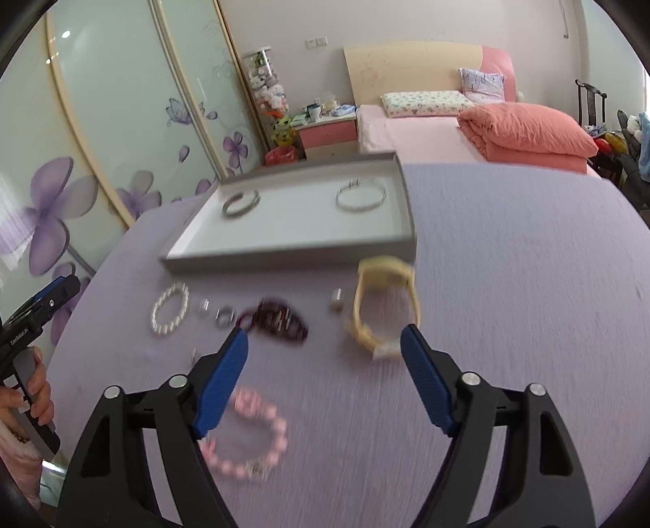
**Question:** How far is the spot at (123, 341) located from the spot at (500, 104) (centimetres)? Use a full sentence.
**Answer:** distance from the spot at (123, 341) to the spot at (500, 104) is roughly 163.1 centimetres

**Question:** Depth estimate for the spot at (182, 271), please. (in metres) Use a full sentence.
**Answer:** From the viewpoint of this photo, the spot at (182, 271) is 0.300 metres away.

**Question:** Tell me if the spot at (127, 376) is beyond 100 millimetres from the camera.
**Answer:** yep

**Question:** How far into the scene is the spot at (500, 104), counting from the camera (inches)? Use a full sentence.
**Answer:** Looking through the camera, the spot at (500, 104) is about 34.1 inches away.

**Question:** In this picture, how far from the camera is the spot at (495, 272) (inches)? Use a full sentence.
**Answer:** The spot at (495, 272) lies at roughly 8.1 inches from the camera.

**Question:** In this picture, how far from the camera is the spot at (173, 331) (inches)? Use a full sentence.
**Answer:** From where the picture was taken, the spot at (173, 331) is about 9.5 inches away.

